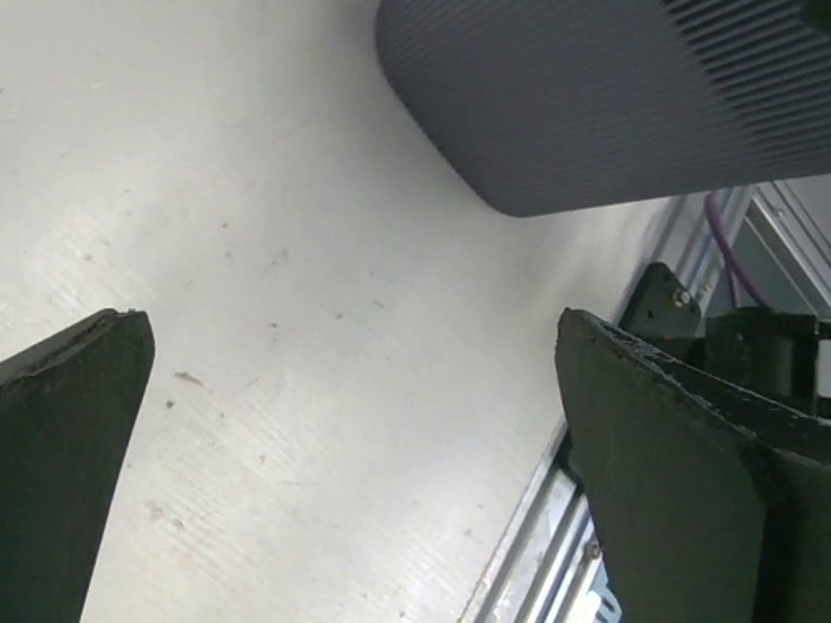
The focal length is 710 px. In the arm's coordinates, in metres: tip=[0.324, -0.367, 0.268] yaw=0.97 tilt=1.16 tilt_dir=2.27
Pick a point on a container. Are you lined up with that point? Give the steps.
Container: pixel (635, 33)
Going straight down, the gripper lands at: (100, 394)
Error right in the picture: about 0.192 m
Error up in the picture: about 0.166 m
Picture right, in the arm's axes = (cos(yaw), sin(yaw)) = (cos(0.97), sin(0.97)) = (0.565, 0.825)
Picture up, in the arm's axes = (-sin(yaw), cos(yaw)) = (-0.825, 0.565)
Move = error right * picture right + error up * picture up = 0.192 * (0.565, 0.825) + 0.166 * (-0.825, 0.565) = (-0.028, 0.252) m
Goal = tip + move = (0.324, -0.367) + (-0.028, 0.252) = (0.296, -0.115) m
Distance to move = sqrt((-0.028)^2 + 0.252^2) = 0.254 m
Lined up (within 0.02 m)? 0.254 >= 0.02, so no
